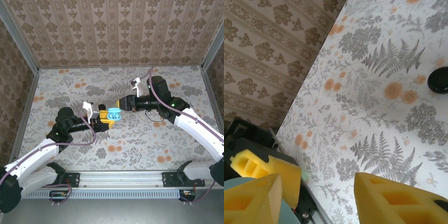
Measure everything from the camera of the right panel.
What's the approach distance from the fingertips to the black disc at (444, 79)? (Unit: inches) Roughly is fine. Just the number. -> 9
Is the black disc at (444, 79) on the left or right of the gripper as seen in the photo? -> right
